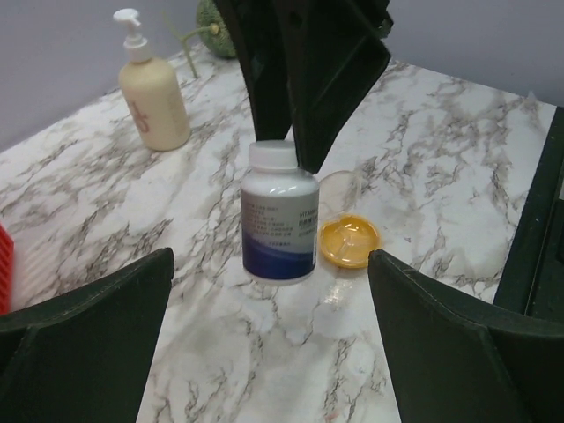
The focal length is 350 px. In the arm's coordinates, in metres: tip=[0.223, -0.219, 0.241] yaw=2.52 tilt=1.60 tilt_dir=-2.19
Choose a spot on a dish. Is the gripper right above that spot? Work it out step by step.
Dish: at (350, 241)
Going straight down, the gripper lands at: (286, 397)
Error right in the picture ≈ 0.078 m
Error up in the picture ≈ 0.170 m
Picture right, in the arm's axes = (cos(yaw), sin(yaw)) = (cos(2.52), sin(2.52)) = (-0.813, 0.582)
Picture up, in the arm's axes = (-sin(yaw), cos(yaw)) = (-0.582, -0.813)
Move = error right × picture right + error up × picture up = 0.078 × (-0.813, 0.582) + 0.170 × (-0.582, -0.813) = (-0.162, -0.093) m
Goal = tip + move = (0.223, -0.219) + (-0.162, -0.093) = (0.061, -0.312) m
Distance to move = √((-0.162)² + (-0.093)²) = 0.187 m
Lined up (within 0.02 m)? 0.187 ≥ 0.02, so no
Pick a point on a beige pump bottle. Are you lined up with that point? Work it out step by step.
Beige pump bottle: at (152, 92)
Going straight down, the gripper lands at: (286, 397)
Error right in the picture ≈ -0.175 m
Error up in the picture ≈ 0.344 m
Picture right, in the arm's axes = (cos(yaw), sin(yaw)) = (cos(2.52), sin(2.52)) = (-0.813, 0.582)
Picture up, in the arm's axes = (-sin(yaw), cos(yaw)) = (-0.582, -0.813)
Move = error right × picture right + error up × picture up = -0.175 × (-0.813, 0.582) + 0.344 × (-0.582, -0.813) = (-0.058, -0.382) m
Goal = tip + move = (0.223, -0.219) + (-0.058, -0.382) = (0.165, -0.601) m
Distance to move = √((-0.058)² + (-0.382)²) = 0.386 m
Lined up (within 0.02 m)? 0.386 ≥ 0.02, so no
